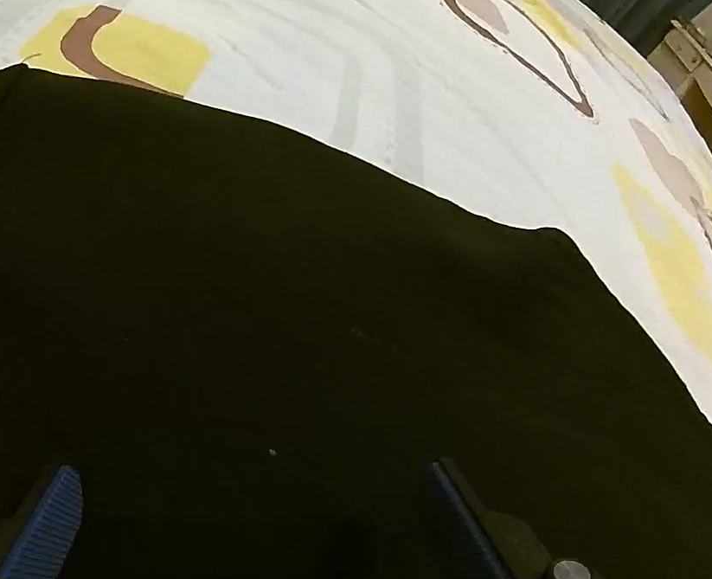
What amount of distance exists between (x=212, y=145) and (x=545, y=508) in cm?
18.8

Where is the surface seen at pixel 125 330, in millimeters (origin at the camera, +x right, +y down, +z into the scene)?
(-64, 11, 137)

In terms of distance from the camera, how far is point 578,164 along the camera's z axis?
17.34 inches

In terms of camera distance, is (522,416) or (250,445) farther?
(522,416)

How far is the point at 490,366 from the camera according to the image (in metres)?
0.205

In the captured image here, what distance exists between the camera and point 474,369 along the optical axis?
0.199 metres

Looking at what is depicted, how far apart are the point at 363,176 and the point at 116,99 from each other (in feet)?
0.339

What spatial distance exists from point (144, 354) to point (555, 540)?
16.8 cm

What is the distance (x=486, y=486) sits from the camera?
0.176m

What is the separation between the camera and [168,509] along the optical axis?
120 millimetres

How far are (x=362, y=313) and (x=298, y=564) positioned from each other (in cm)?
8.4

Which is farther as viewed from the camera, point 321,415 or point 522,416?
point 522,416

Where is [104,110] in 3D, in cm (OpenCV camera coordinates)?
(-8.9, -6.8, 17.1)

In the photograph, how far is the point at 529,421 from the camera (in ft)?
0.667

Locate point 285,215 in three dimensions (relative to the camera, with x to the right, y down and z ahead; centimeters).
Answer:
(-2.4, -2.6, 18.3)

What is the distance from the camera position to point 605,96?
27.15 inches

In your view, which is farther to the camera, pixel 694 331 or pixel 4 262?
pixel 694 331

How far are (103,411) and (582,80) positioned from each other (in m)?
0.735

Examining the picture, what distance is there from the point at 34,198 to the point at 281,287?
85 millimetres

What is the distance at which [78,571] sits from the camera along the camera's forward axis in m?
0.100

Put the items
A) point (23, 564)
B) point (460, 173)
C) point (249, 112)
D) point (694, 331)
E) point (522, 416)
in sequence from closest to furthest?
point (23, 564)
point (522, 416)
point (249, 112)
point (460, 173)
point (694, 331)

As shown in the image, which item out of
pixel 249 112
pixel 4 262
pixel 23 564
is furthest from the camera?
pixel 249 112

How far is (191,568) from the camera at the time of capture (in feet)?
0.378
